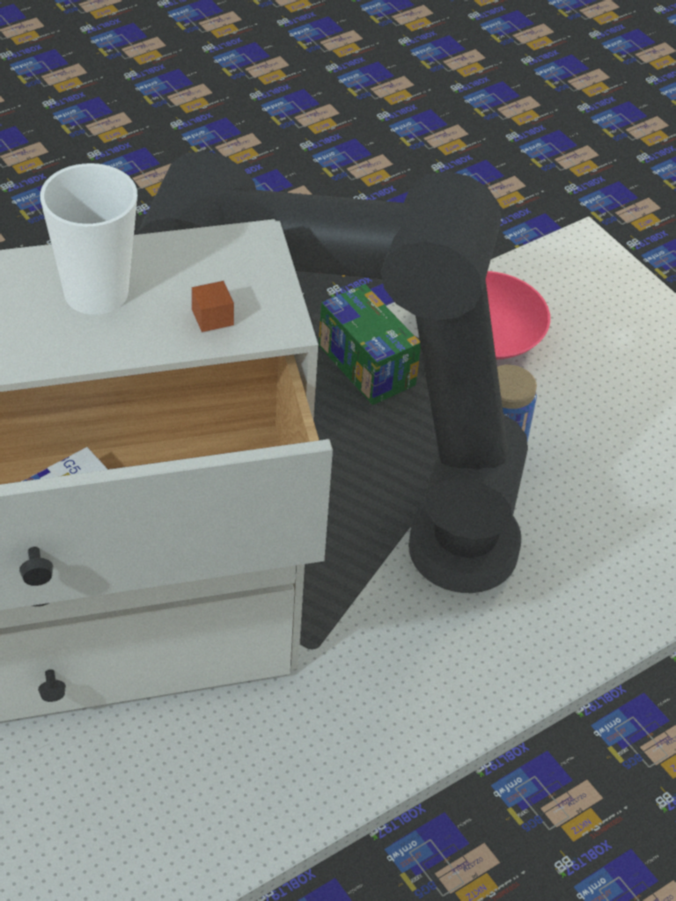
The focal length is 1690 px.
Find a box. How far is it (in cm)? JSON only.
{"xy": [369, 344], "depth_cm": 203.3}
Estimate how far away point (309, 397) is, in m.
1.490
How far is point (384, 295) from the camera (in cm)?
353.3
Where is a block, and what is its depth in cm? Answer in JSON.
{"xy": [212, 306], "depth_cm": 142.6}
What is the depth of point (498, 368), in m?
1.950
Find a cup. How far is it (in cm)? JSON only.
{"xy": [91, 246], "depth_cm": 138.2}
